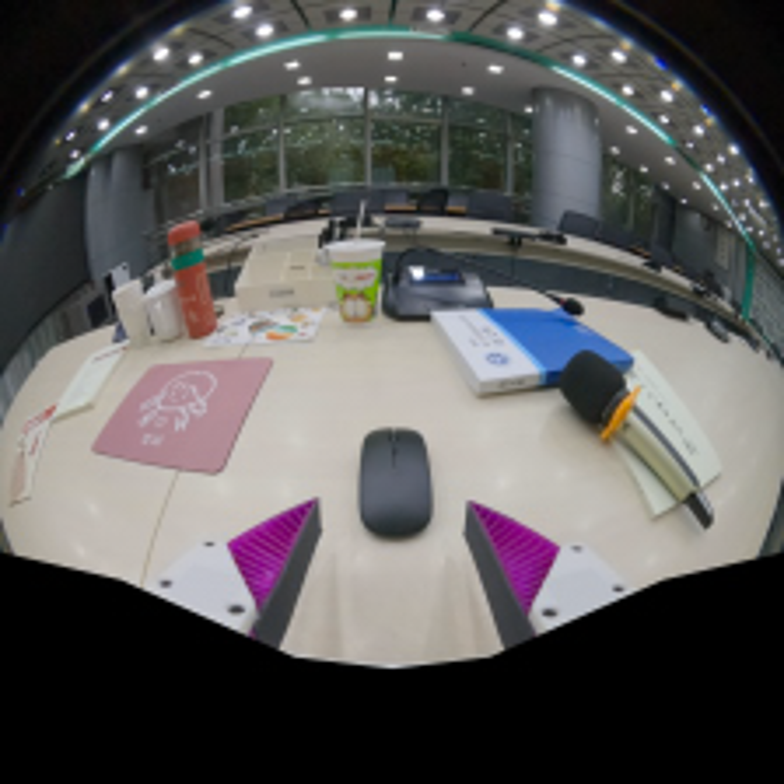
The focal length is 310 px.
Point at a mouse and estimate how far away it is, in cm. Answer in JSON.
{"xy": [397, 495], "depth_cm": 22.2}
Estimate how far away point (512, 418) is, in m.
0.32
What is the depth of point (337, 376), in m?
0.39
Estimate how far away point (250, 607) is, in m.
0.07
